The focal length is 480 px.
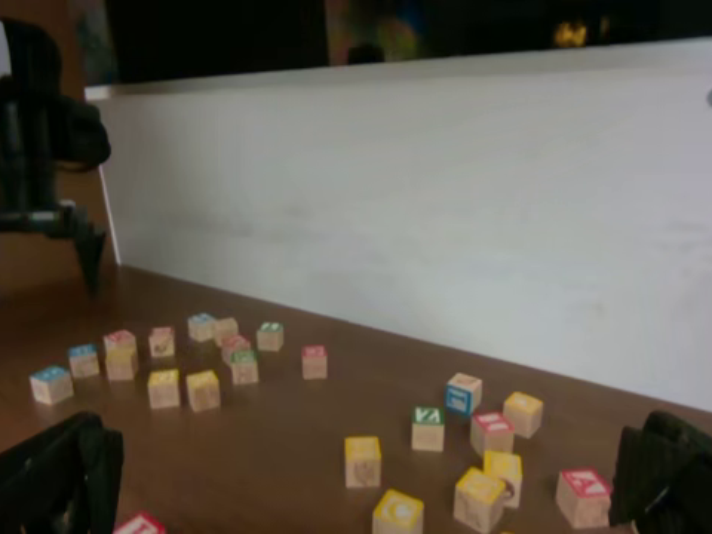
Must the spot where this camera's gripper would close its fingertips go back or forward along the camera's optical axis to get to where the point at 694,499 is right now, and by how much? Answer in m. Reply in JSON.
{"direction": "back", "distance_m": 0.021}

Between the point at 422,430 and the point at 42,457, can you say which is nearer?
the point at 42,457

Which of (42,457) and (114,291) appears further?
(114,291)

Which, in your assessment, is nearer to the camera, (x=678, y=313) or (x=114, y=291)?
(x=678, y=313)

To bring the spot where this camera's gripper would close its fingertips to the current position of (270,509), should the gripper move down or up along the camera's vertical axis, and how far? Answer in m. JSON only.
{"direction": "down", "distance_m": 0.169}

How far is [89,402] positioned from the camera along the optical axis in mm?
549

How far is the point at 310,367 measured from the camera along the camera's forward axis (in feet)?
2.020

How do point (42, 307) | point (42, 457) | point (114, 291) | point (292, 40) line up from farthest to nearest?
point (114, 291)
point (42, 307)
point (292, 40)
point (42, 457)

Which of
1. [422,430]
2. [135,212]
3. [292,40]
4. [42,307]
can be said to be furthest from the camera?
[135,212]

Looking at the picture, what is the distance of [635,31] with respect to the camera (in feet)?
1.673

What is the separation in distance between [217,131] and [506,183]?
511mm

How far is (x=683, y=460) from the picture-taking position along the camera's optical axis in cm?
7.7

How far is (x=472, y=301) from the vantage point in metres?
0.673

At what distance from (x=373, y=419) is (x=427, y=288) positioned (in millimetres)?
236

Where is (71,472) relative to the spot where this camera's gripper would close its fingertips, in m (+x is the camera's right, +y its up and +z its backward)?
(-0.043, 0.001, 0.019)

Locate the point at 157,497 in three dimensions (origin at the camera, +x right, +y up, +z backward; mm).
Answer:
(-172, -200, -411)

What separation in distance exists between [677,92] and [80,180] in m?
1.070

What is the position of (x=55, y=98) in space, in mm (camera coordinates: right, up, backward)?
(-315, 177, -492)

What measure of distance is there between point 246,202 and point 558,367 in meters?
0.562

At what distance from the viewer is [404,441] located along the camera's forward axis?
1.623 ft

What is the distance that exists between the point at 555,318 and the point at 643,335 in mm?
97

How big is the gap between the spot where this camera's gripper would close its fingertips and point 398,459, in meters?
0.406

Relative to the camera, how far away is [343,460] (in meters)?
0.464

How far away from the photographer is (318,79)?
27.93 inches

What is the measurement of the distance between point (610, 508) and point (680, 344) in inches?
10.13

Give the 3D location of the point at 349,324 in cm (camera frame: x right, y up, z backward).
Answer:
(-1.1, -9.4, -79.3)

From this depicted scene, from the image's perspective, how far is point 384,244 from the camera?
0.723m
